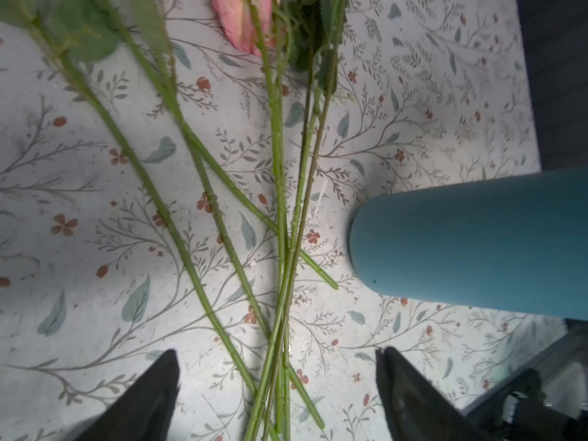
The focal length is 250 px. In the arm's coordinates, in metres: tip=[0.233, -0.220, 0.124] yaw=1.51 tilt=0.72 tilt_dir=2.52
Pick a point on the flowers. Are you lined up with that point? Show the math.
Flowers: pixel (279, 191)
Where the gripper would land if lowered vertically: (215, 308)
Gap right in the picture ~ 0.048 m
Gap up in the picture ~ 0.090 m
Picture right, in the arm's axes = (cos(yaw), sin(yaw)) = (cos(1.51), sin(1.51)) = (0.061, 0.998)
Picture up, in the arm's axes = (-sin(yaw), cos(yaw)) = (-0.998, 0.061)
Move = gap right * picture right + gap up * picture up = 0.048 * (0.061, 0.998) + 0.090 * (-0.998, 0.061) = (-0.087, 0.053) m
Target = tip + move = (0.233, -0.220) + (-0.087, 0.053) = (0.146, -0.167) m
Distance to move = sqrt((-0.087)**2 + 0.053**2) = 0.102 m
Lined up (within 0.02 m)? 0.102 >= 0.02, so no
